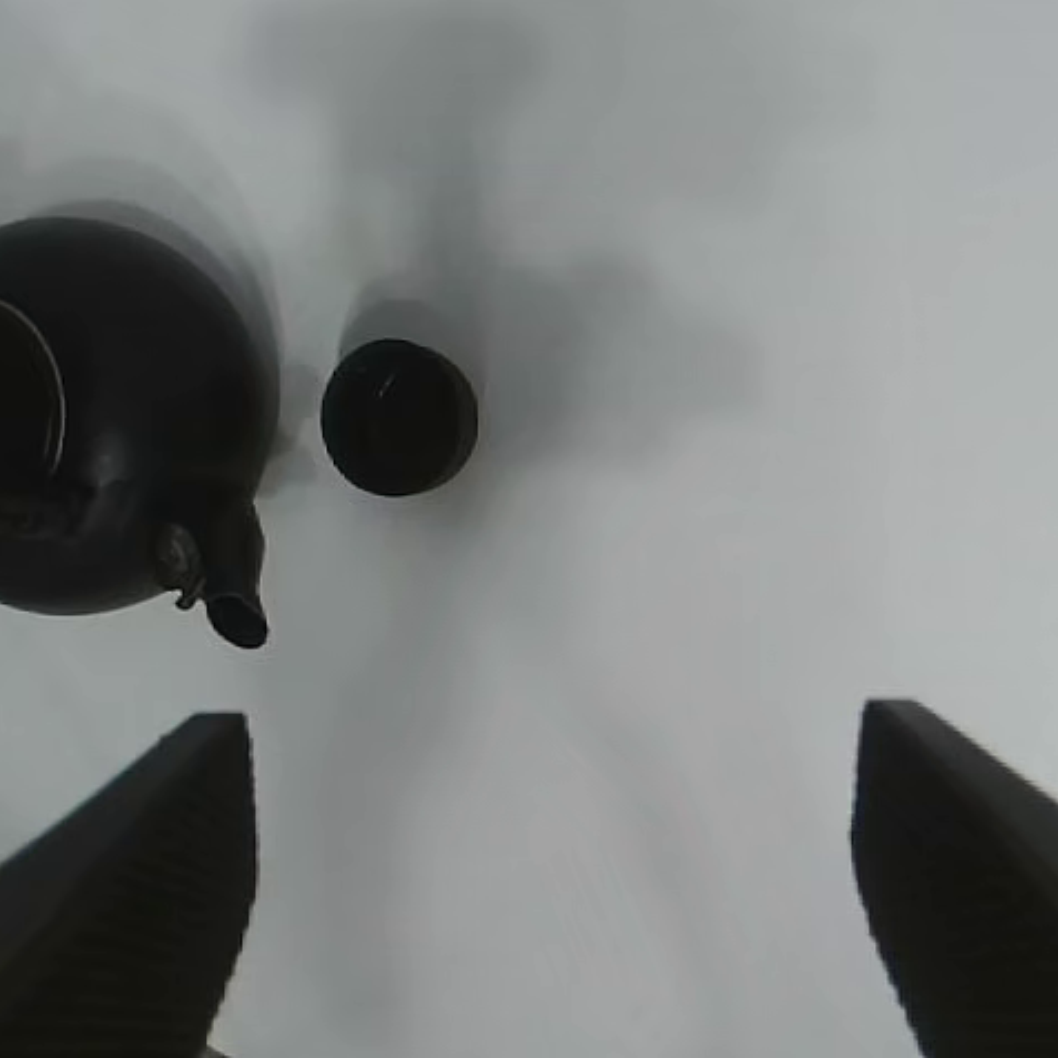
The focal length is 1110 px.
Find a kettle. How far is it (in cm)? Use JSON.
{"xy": [63, 416], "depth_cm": 33.9}
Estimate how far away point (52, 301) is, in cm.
35.1
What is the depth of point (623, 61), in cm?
37.2
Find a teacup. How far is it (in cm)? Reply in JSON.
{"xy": [398, 416], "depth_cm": 38.5}
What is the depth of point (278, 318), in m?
0.415
